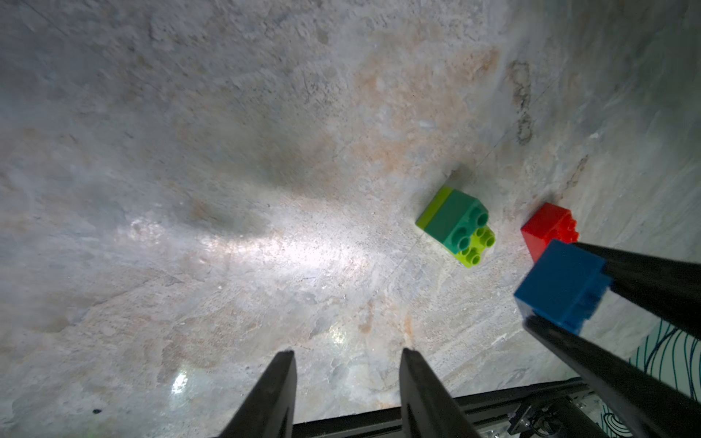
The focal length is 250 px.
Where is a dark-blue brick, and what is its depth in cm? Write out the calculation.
Position in the image: (561, 284)
Opposite edges: (545, 318), (584, 250)
Size in the image = sqrt((584 - 545)^2 + (318 - 250)^2) = 78 px
Real size ≈ 3.7 cm
Distance = focal length * real size / size in the image = 250 * 3.7 / 78 = 11.9 cm
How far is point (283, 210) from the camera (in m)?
0.132
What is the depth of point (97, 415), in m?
0.138
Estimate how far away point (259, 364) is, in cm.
16.5
